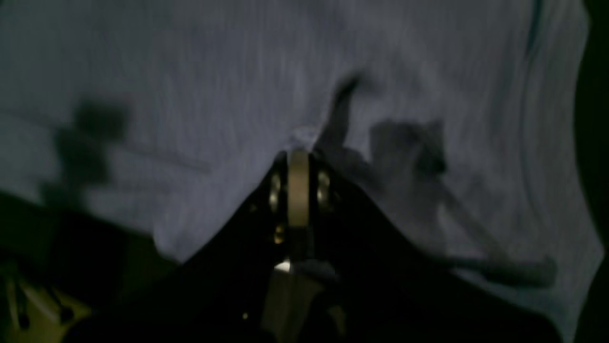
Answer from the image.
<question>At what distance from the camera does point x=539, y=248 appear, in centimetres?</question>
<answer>Roughly 15.6 centimetres</answer>
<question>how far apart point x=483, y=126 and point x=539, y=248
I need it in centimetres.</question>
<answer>Roughly 8.1 centimetres</answer>
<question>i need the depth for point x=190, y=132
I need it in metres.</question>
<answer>Roughly 0.212 metres</answer>
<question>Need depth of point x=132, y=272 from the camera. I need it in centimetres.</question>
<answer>Roughly 21.5 centimetres</answer>
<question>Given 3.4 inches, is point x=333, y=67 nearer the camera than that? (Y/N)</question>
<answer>N</answer>
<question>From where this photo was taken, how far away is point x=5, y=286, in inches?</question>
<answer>Roughly 9.4 inches</answer>
